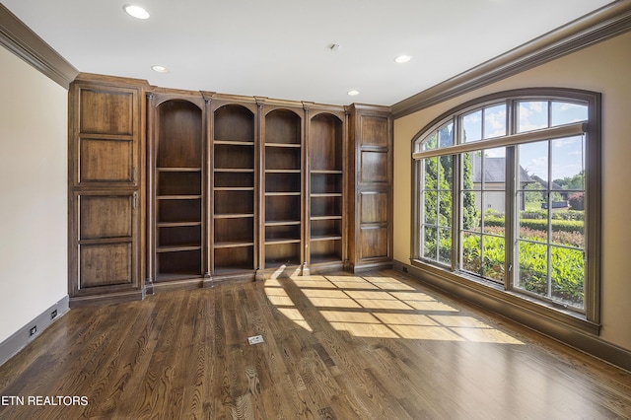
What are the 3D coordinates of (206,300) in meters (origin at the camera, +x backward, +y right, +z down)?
(-3.75, -1.36, 1.13)

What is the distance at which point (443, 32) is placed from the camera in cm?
255

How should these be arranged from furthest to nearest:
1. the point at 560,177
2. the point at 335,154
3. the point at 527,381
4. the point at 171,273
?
1. the point at 335,154
2. the point at 171,273
3. the point at 560,177
4. the point at 527,381

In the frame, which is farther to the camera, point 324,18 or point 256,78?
point 256,78

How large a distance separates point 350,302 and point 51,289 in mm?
3245

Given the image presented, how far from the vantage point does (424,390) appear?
204 centimetres

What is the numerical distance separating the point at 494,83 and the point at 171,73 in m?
3.63

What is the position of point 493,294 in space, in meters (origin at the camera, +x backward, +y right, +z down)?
(-3.31, 1.96, 0.93)

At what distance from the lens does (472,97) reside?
11.6 ft

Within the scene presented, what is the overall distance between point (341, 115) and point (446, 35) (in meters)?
2.44

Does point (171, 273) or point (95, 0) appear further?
point (171, 273)

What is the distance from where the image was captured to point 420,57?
10.0ft

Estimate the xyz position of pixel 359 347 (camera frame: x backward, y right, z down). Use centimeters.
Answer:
(-260, 38, 119)

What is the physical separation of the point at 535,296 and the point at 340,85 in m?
3.23

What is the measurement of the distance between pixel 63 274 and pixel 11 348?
40.8 inches

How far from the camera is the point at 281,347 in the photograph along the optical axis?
2613mm

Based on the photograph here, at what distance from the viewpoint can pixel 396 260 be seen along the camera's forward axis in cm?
504

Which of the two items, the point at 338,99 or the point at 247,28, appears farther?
the point at 338,99

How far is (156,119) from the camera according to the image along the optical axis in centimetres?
401

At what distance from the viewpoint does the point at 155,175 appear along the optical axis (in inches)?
157

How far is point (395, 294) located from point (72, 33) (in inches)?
169

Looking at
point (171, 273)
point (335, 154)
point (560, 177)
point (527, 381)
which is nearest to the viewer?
point (527, 381)

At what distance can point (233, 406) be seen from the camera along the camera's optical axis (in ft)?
6.19
